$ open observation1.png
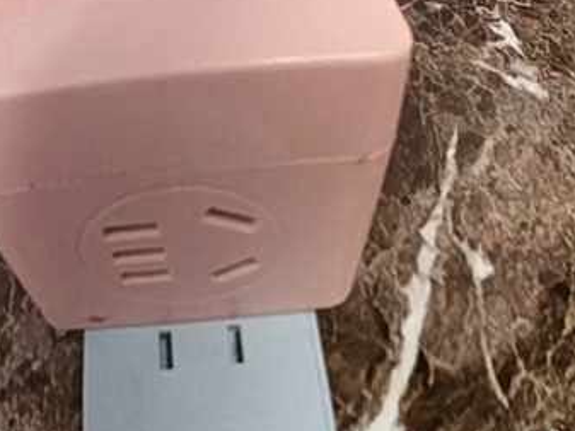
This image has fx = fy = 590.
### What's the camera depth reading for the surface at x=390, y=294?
Roughly 141 mm

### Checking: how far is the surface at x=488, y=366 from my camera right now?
Roughly 129 mm

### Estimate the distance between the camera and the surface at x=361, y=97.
Roughly 65 mm

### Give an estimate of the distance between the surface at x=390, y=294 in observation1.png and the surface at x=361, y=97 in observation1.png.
Roughly 84 mm

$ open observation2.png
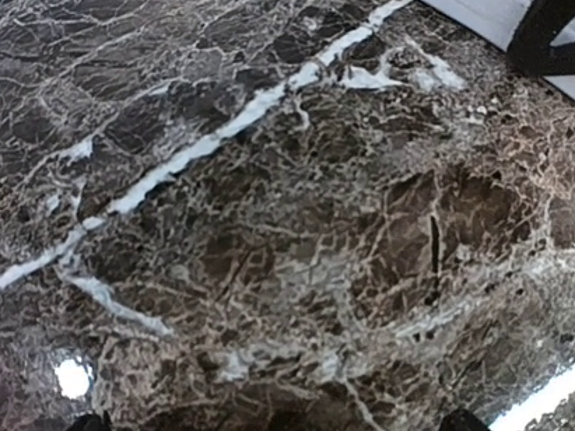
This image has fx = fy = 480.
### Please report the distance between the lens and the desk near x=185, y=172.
Roughly 142 mm

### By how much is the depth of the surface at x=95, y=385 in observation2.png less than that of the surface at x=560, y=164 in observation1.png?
45 mm

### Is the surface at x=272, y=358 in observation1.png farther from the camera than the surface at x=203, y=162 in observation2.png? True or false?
False

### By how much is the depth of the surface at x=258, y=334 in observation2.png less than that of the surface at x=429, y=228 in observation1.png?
24 mm

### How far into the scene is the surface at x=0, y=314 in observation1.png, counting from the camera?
Roughly 138 mm

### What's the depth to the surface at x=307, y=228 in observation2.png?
Roughly 138 mm

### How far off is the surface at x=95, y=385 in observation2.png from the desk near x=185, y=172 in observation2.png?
Roughly 68 mm

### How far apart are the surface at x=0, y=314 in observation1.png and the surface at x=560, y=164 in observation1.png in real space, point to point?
Roughly 165 mm

